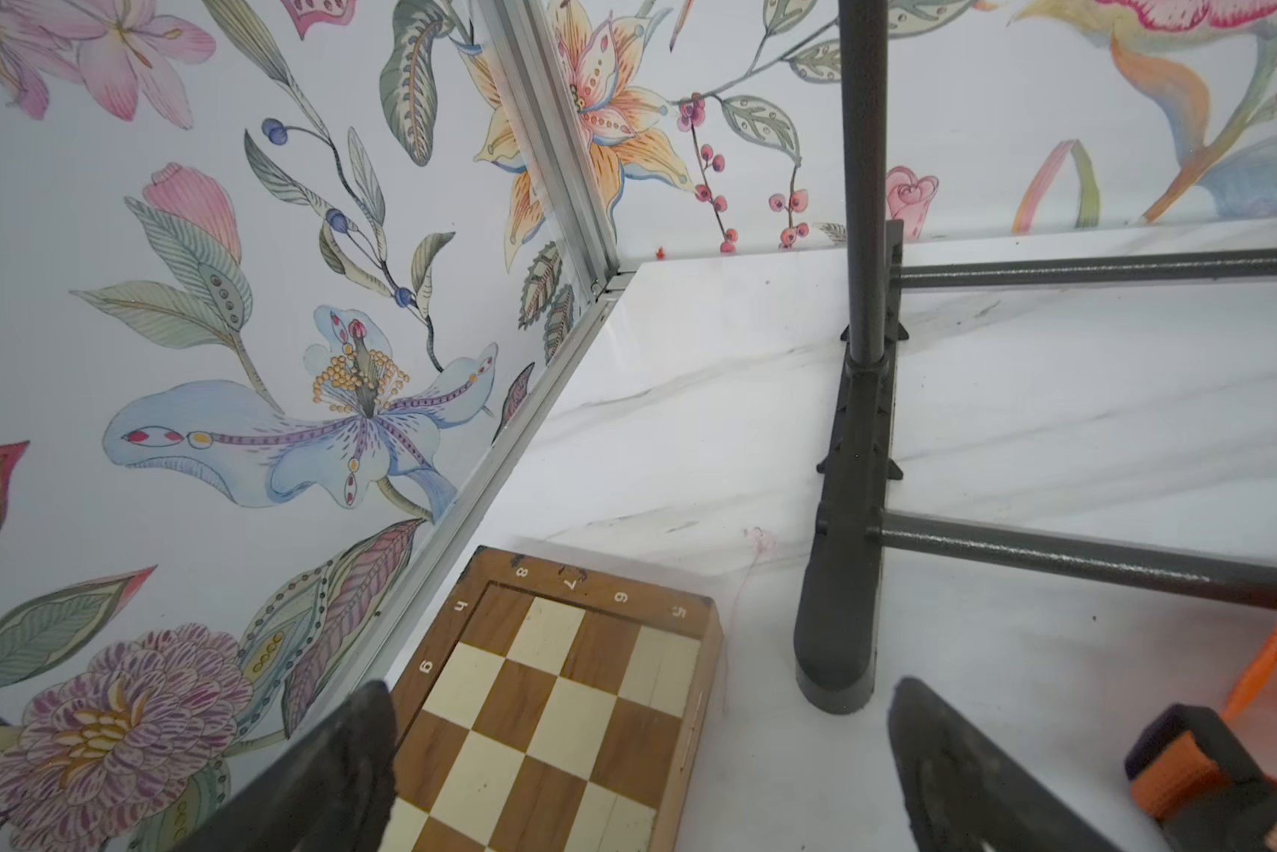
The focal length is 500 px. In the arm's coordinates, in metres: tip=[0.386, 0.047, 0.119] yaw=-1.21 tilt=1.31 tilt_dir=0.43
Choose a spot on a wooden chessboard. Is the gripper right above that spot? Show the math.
Wooden chessboard: at (556, 727)
Where the gripper would land: (727, 841)
Offset right in the picture ≈ -0.053 m
Offset up in the picture ≈ 0.027 m
Picture right, in the arm's axes = (cos(yaw), sin(yaw)) = (cos(-1.21), sin(-1.21)) = (0.353, -0.936)
Picture up, in the arm's axes = (-sin(yaw), cos(yaw)) = (0.936, 0.353)
Move = offset right * picture right + offset up * picture up = -0.053 * (0.353, -0.936) + 0.027 * (0.936, 0.353) = (0.007, 0.059) m
New position = tip + move = (0.386, 0.047) + (0.007, 0.059) = (0.393, 0.106) m
Distance to move = sqrt(0.007^2 + 0.059^2) = 0.059 m
Lined up (within 0.02 m)? 0.059 >= 0.02, so no
